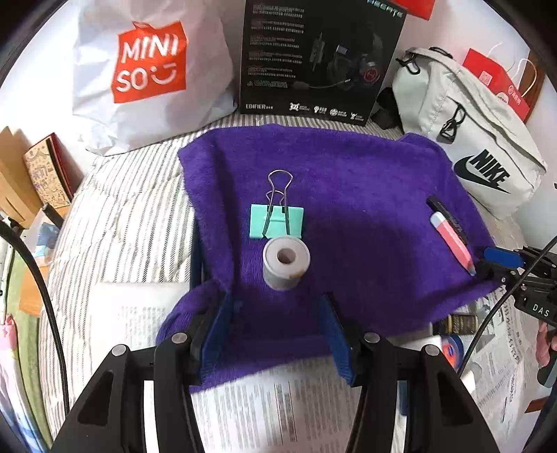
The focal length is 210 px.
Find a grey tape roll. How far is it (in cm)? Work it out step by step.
Position in the image: (287, 257)
Endpoints: (263, 263), (310, 263)
Span in the image = 310 - 263 = 47 px
Physical span ≈ 3.0 cm
Distance from the camera = focal length × physical span / span in the image = 210 × 3.0 / 47 = 13.4 cm
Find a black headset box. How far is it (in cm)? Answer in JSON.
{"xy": [291, 59], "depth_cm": 20.4}
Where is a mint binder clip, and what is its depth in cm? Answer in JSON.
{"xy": [271, 221], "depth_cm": 16.7}
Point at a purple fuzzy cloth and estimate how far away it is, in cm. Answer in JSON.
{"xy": [389, 269], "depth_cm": 17.0}
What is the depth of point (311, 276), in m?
0.162
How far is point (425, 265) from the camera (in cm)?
17.6
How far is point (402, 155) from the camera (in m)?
0.234
